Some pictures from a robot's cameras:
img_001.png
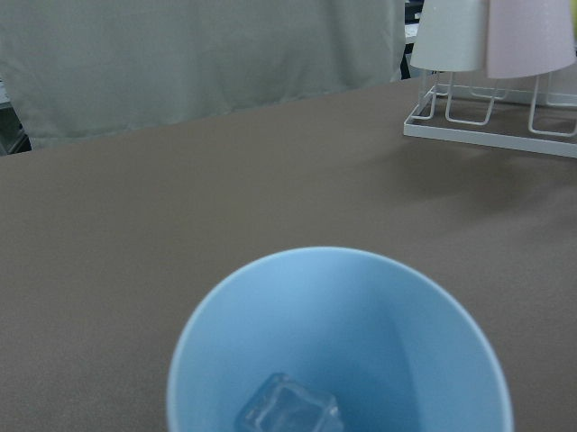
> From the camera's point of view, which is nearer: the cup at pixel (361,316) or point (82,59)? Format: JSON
{"result": "cup at pixel (361,316)"}
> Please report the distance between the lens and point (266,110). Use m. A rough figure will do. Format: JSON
{"result_m": 0.60}
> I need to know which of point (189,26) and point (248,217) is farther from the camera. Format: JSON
{"result": "point (189,26)"}
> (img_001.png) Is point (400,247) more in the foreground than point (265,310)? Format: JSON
{"result": false}
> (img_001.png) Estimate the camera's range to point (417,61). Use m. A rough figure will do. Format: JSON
{"result_m": 0.42}
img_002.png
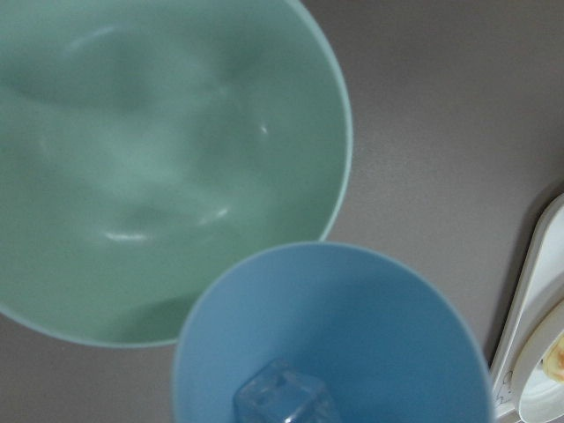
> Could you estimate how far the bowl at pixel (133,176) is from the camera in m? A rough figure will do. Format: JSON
{"result_m": 0.19}
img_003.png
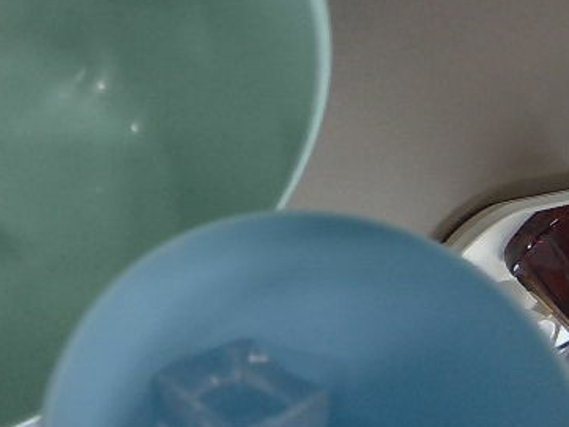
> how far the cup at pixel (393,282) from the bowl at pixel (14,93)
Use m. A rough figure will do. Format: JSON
{"result_m": 0.10}
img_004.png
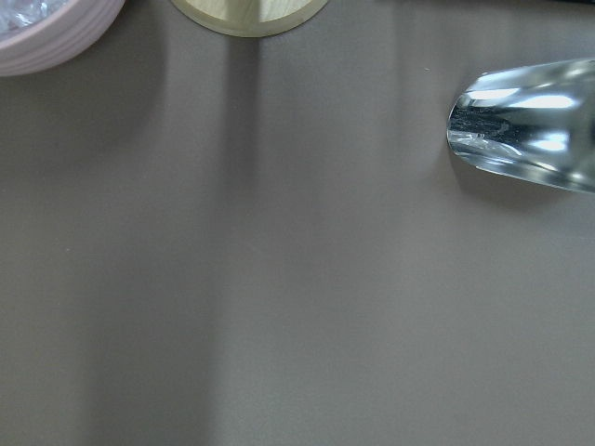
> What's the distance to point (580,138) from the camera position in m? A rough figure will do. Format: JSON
{"result_m": 0.30}
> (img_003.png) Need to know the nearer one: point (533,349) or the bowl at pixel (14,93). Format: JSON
{"result": "point (533,349)"}
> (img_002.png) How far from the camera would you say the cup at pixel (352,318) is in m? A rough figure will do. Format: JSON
{"result_m": 0.15}
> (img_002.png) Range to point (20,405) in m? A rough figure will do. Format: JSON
{"result_m": 0.23}
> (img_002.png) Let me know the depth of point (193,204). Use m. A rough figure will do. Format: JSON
{"result_m": 0.21}
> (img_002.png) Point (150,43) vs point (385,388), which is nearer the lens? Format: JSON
{"result": "point (385,388)"}
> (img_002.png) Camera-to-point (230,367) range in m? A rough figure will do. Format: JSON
{"result_m": 0.14}
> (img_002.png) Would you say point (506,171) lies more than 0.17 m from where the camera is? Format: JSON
{"result": true}
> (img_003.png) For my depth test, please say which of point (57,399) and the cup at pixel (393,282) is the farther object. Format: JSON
{"result": "cup at pixel (393,282)"}
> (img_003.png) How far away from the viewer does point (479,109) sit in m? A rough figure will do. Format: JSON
{"result_m": 0.30}
